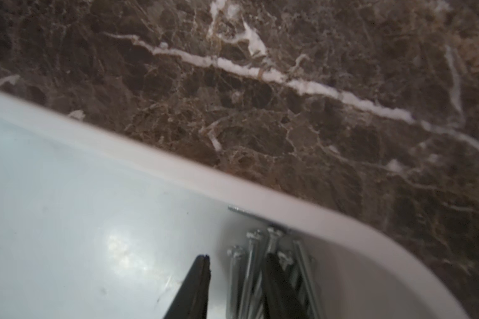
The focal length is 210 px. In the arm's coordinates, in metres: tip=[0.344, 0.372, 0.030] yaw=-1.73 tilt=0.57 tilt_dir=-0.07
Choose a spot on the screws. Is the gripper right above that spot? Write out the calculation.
Screws: pixel (248, 270)
Where the gripper would land: (234, 256)
Offset right in the picture ≈ 0.006 m
Offset up in the picture ≈ -0.006 m
Picture right, in the arm's axes = (cos(yaw), sin(yaw)) = (cos(-1.73), sin(-1.73)) = (-0.159, -0.987)
Picture up, in the arm's axes = (-sin(yaw), cos(yaw)) = (0.987, -0.159)
Move = offset right × picture right + offset up × picture up = 0.006 × (-0.159, -0.987) + (-0.006) × (0.987, -0.159) = (-0.007, -0.005) m
Goal = tip + move = (0.344, 0.372) + (-0.007, -0.005) = (0.337, 0.367) m
Distance to move = √((-0.007)² + (-0.005)²) = 0.009 m
Lined up (within 0.02 m)? 0.009 < 0.02, so yes
